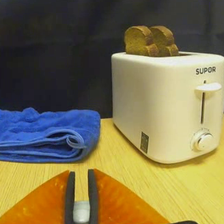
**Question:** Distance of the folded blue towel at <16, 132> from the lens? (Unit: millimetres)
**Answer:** 352 mm

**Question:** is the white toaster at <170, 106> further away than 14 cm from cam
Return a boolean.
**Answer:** true

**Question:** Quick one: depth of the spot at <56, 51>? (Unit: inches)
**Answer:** 16.3 in

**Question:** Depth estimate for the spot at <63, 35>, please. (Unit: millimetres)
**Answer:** 404 mm

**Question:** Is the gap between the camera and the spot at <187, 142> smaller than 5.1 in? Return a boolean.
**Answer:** false

